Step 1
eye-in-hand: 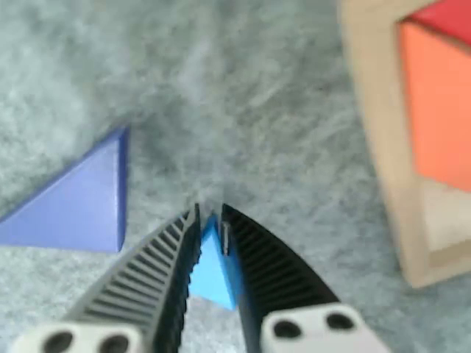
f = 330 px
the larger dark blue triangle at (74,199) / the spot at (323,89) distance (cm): 8.7
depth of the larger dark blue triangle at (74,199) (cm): 11.0
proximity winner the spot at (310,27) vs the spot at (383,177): spot at (310,27)
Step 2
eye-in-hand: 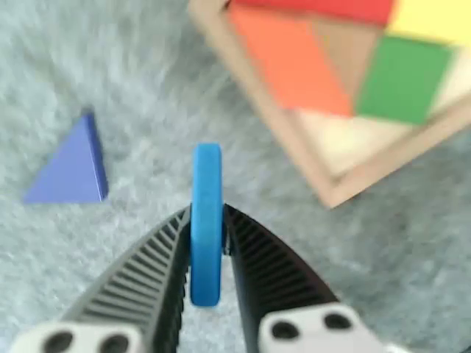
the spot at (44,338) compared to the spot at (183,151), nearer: spot at (44,338)
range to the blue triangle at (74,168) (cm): 17.5
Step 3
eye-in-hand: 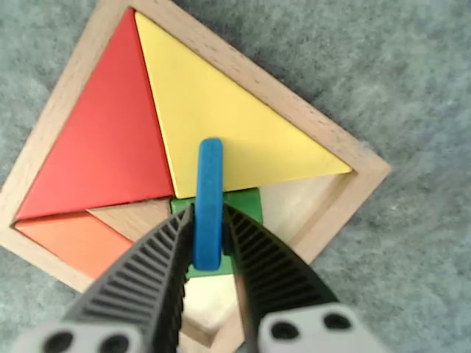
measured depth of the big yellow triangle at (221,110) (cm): 12.3
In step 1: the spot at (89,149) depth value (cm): 10.7
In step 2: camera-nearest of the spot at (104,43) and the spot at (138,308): spot at (138,308)
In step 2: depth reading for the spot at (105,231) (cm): 19.7
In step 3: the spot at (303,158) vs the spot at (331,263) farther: spot at (331,263)
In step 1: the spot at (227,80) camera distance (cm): 9.9
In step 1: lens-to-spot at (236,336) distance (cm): 16.3
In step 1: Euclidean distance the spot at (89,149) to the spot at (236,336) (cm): 11.4
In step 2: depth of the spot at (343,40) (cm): 14.6
